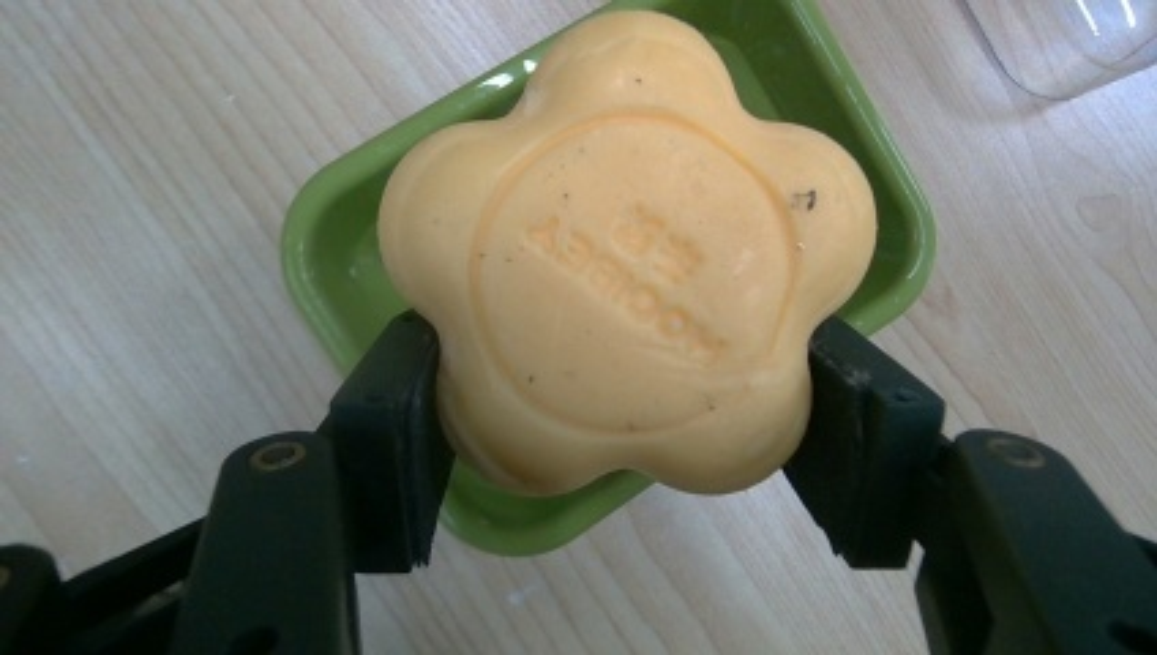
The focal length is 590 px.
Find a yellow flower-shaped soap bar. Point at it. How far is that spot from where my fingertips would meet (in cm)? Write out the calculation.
Where the fingertips would meet: at (624, 372), depth ≈ 11.2 cm
Yellow flower-shaped soap bar: at (628, 227), depth ≈ 6.9 cm
Ahead = object depth − fingertip depth = 6.9 − 11.2 = -4.3 cm
Right of the fingertips ≈ -0.3 cm
Down from the fingertips ≈ -2.0 cm
Straight-line distance = √(ahead² + right² + down²) = √((-4.3)² + (-0.3)² + (-2.0)²) = 4.8 cm
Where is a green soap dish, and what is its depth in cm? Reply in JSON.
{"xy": [768, 34], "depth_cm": 12.0}
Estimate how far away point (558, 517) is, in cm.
10.8
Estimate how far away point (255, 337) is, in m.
0.15
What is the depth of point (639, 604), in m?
0.16
